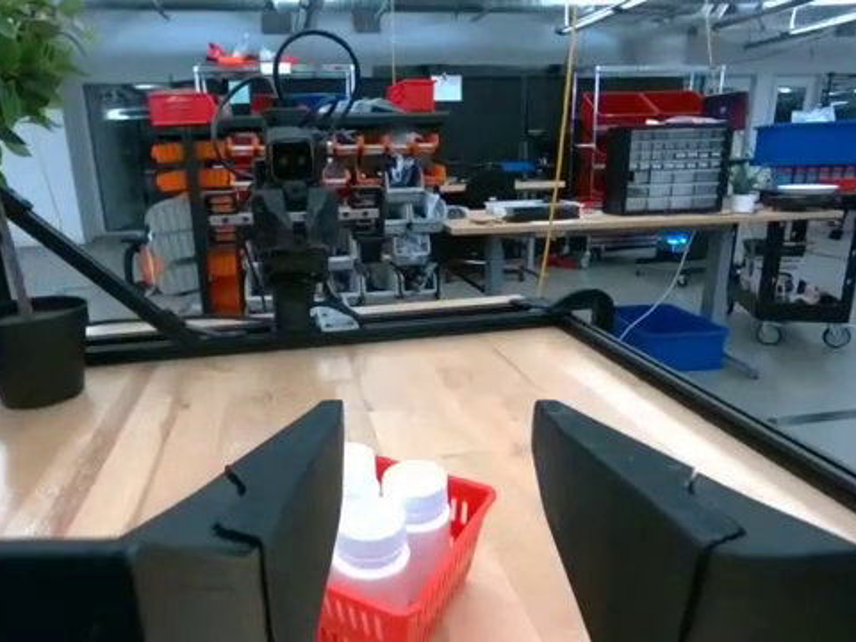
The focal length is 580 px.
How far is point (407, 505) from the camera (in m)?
0.30
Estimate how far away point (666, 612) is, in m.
0.07
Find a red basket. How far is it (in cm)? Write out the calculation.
Position in the image: (411, 91)
Edges: (387, 95), (434, 95)
Apparent size = 434 - 387 = 47 px
Physical size ≈ 18.1 cm
Distance from the camera = focal length · physical size / apparent size = 580 · 18.1 / 47 = 223.4 cm
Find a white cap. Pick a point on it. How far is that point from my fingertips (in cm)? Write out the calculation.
Where the fingertips would meet: at (435, 422), depth ≈ 10.9 cm
White cap: at (416, 480), depth ≈ 31.5 cm
Forward = object depth - fingertip depth = 31.5 - 10.9 = 20.6 cm
Right of the fingertips ≈ 1.0 cm
Down from the fingertips ≈ 6.7 cm
Distance = √(forward² + right² + down²) = √(20.6² + 1.0² + 6.7²) = 21.7 cm
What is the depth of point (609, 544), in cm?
7.7
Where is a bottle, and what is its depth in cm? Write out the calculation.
Position in the image: (371, 551)
Edges: (369, 597), (373, 497)
Apparent size = √((373 - 369)² + (597 - 497)²) = 100 px
Physical size ≈ 4.7 cm
Distance from the camera = focal length · physical size / apparent size = 580 · 4.7 / 100 = 27.3 cm
